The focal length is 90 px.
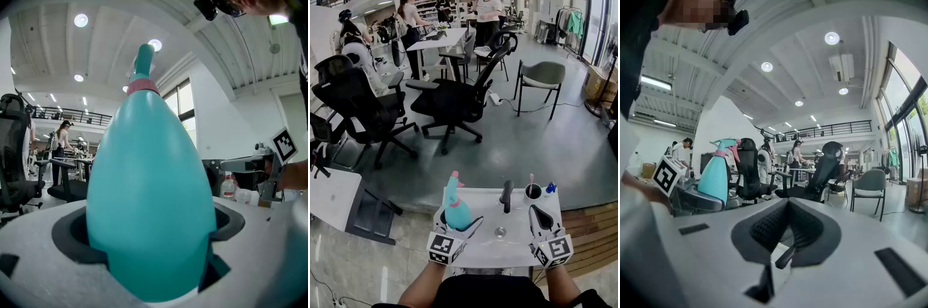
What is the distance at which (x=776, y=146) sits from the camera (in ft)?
23.289

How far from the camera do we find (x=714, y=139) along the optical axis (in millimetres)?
2857

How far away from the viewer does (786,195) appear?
109.3 centimetres

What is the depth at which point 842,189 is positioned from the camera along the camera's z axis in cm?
224.1
